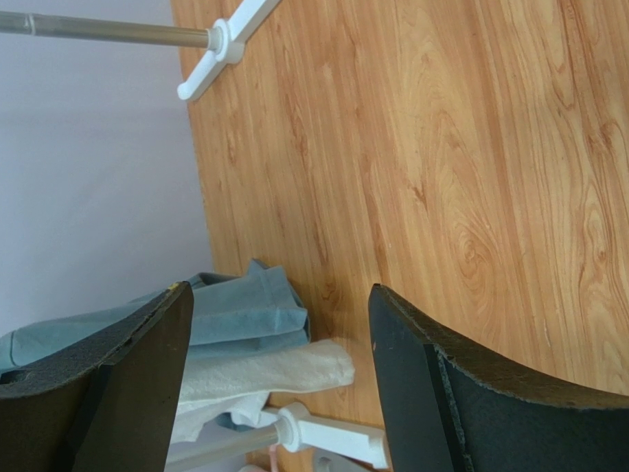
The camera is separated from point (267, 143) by 58.8 cm.
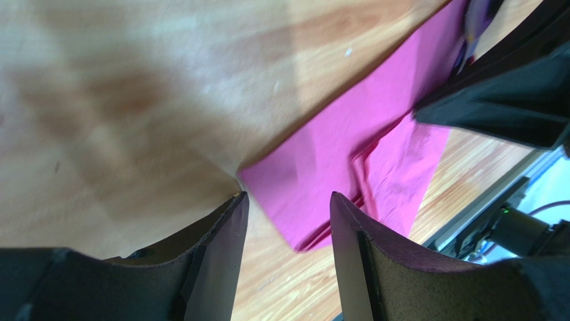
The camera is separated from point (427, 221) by 32.2 cm.
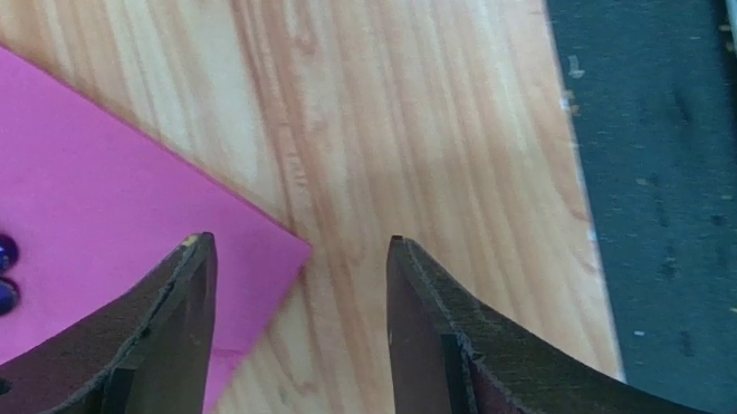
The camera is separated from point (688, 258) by 17.5 cm.
